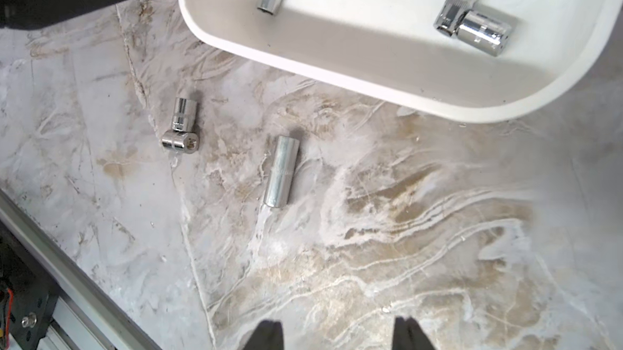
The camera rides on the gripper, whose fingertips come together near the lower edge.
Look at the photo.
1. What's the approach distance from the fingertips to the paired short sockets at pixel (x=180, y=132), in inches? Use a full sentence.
The forward offset of the paired short sockets at pixel (x=180, y=132) from the gripper's fingertips along the approach axis is 8.1in.
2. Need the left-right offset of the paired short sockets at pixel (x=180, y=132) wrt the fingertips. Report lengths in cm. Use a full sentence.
Seen from the wrist camera, the paired short sockets at pixel (x=180, y=132) is offset from the fingertips by 13.5cm left.
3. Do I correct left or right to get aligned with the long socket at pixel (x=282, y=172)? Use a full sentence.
Measured against the claw, the long socket at pixel (x=282, y=172) lies left.
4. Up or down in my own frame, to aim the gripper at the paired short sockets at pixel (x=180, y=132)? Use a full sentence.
In the gripper's own frame, pointing straight at the paired short sockets at pixel (x=180, y=132) requires the gripper to move down.
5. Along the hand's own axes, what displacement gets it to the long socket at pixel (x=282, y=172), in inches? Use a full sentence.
The TCP reaches the long socket at pixel (x=282, y=172) after a tool-frame translation of 1.7in left, 2.2in down and 6.5in forward.
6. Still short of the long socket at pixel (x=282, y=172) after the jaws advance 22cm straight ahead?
no
